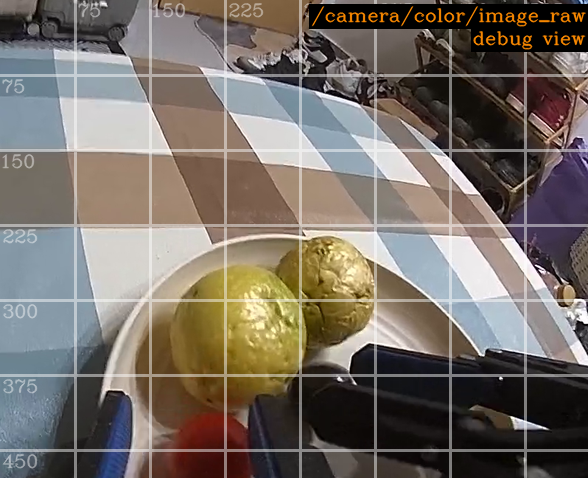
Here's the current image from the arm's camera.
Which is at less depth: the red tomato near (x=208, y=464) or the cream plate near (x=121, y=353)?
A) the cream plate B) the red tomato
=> B) the red tomato
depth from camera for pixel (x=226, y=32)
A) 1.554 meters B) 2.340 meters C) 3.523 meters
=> B) 2.340 meters
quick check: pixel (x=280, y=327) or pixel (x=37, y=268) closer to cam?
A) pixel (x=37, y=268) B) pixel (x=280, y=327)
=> B) pixel (x=280, y=327)
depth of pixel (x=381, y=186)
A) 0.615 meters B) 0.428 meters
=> B) 0.428 meters
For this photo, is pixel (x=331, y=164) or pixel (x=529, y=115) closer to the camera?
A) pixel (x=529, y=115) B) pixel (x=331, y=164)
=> B) pixel (x=331, y=164)
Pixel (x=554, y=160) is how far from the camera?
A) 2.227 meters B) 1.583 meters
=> B) 1.583 meters
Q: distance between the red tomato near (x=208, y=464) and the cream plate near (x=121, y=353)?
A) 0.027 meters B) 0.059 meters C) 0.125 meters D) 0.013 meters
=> B) 0.059 meters
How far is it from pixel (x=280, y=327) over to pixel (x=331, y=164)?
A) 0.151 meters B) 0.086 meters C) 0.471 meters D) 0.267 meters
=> D) 0.267 meters
